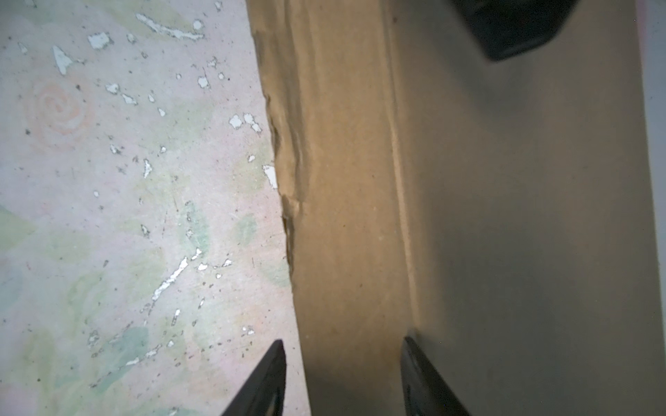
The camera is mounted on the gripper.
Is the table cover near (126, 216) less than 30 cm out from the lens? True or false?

True

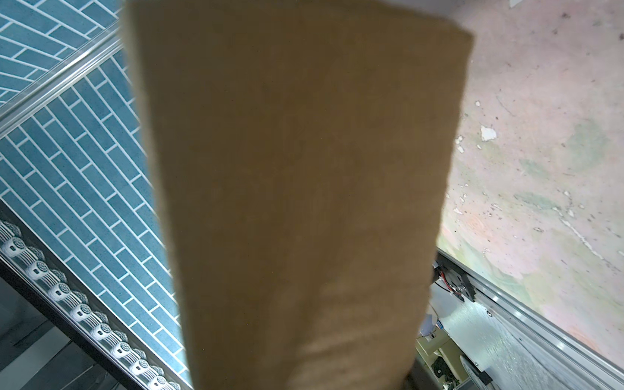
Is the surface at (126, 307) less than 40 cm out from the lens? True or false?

False

